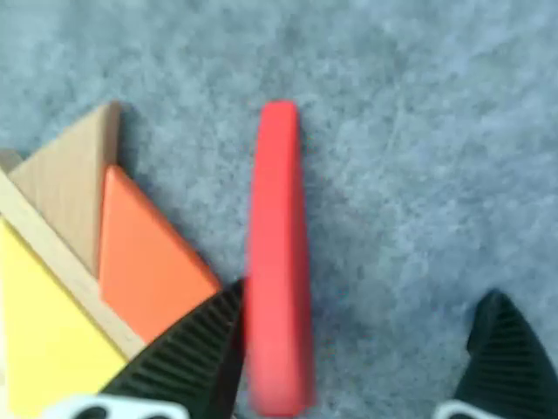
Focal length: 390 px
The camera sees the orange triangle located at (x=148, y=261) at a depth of 101 mm.
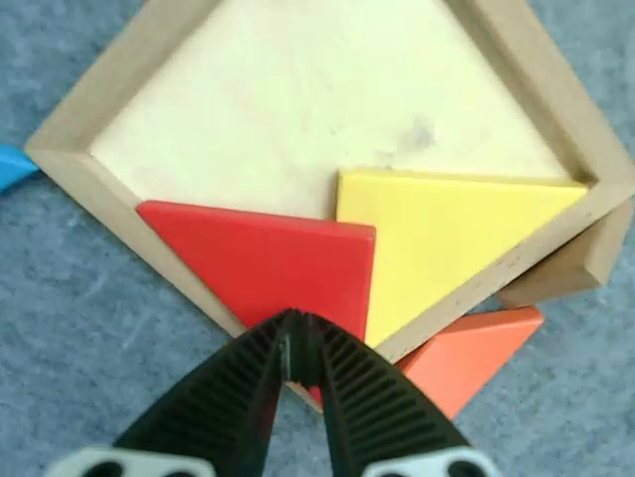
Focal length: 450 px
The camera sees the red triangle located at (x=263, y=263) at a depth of 123 mm.
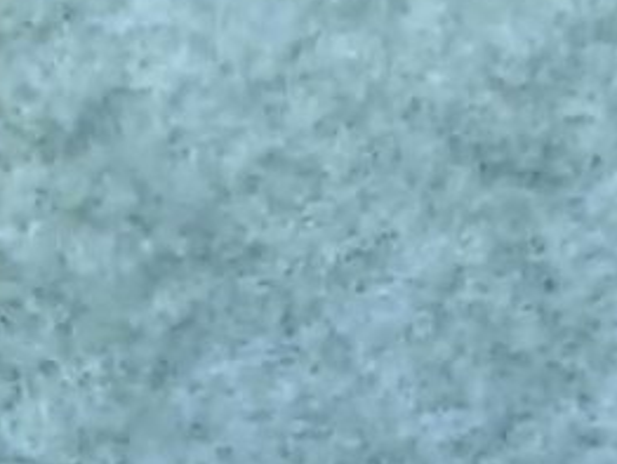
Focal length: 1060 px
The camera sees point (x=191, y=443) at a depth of 149 mm.
